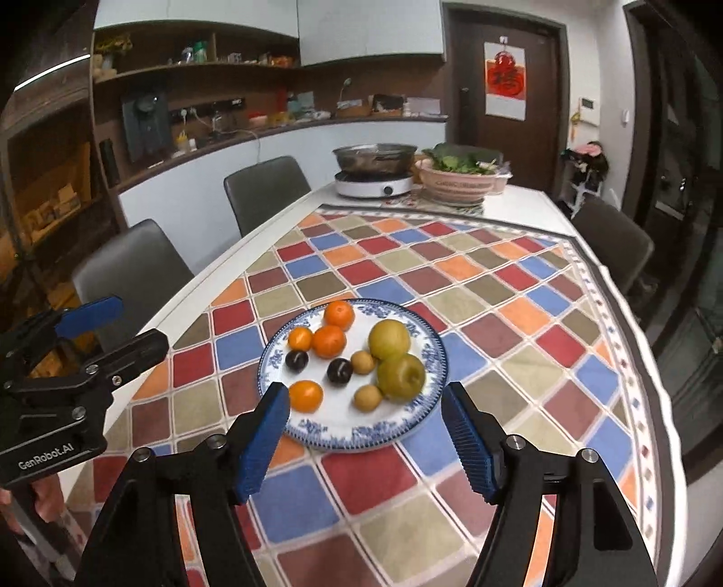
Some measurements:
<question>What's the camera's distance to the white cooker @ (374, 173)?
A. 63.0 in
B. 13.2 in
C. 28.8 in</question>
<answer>C.</answer>
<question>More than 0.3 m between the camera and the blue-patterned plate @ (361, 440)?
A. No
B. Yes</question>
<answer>A.</answer>
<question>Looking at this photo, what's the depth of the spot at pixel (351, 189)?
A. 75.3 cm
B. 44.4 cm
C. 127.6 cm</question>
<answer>A.</answer>
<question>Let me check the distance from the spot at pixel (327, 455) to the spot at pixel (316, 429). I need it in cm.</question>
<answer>2.8 cm</answer>
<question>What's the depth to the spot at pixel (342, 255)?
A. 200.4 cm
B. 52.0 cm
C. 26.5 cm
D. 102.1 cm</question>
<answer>B.</answer>
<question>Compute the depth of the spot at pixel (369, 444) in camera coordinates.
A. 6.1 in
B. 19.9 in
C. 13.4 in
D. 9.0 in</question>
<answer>D.</answer>
